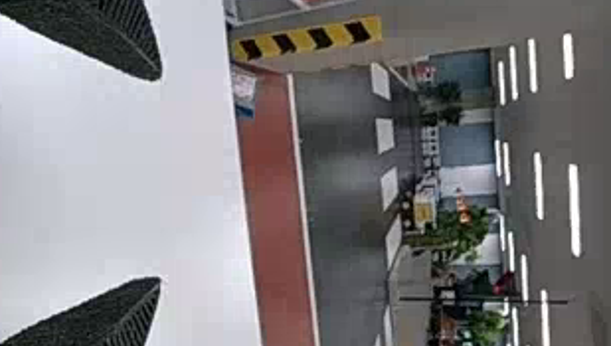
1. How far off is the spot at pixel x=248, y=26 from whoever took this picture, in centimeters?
Its depth is about 219.1 centimeters.
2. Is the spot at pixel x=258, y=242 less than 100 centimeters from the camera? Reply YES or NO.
NO.
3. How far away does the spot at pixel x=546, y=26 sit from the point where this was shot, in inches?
It's 84.0 inches away.
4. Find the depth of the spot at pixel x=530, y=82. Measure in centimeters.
It's roughly 792.7 centimeters from the lens.
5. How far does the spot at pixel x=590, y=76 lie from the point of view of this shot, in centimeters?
About 476.8 centimeters.
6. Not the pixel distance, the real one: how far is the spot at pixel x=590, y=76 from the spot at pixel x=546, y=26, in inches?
roughly 132.3 inches
